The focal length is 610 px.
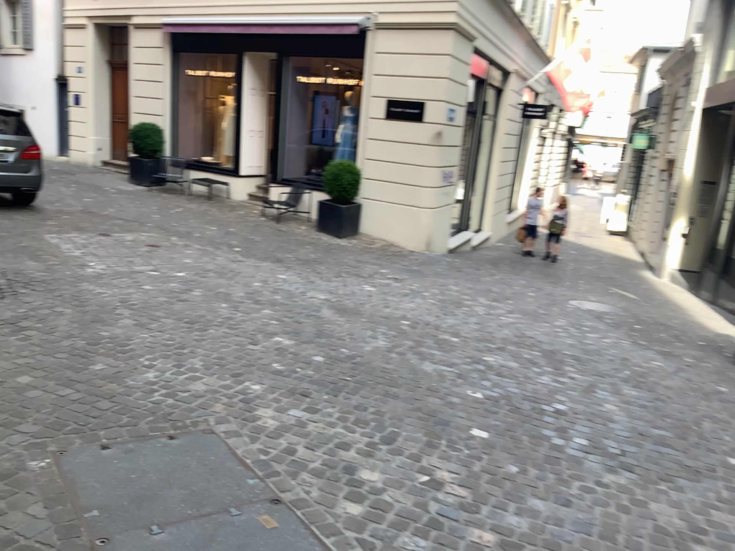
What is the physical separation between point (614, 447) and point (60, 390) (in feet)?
9.88

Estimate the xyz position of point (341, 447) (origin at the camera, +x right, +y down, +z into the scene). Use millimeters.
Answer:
(-96, 834, 2965)

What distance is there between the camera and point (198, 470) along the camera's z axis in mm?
2594

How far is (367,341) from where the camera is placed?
4.86 meters

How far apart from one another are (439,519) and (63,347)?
105 inches

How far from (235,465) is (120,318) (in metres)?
2.37

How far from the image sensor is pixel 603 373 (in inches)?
193

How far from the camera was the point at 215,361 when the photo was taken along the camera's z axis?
13.0ft

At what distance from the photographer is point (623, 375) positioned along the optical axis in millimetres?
4918

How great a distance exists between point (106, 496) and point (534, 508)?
174 centimetres

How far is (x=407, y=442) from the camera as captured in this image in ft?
10.2

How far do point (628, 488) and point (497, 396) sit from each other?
1.17 meters

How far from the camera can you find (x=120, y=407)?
3.12 metres

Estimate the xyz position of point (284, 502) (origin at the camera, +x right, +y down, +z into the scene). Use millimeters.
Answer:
(-307, 898, 2426)

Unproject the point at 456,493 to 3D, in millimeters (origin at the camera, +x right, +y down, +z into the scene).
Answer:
(413, 948, 2660)

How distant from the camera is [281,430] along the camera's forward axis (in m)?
3.08

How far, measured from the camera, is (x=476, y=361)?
4734 mm
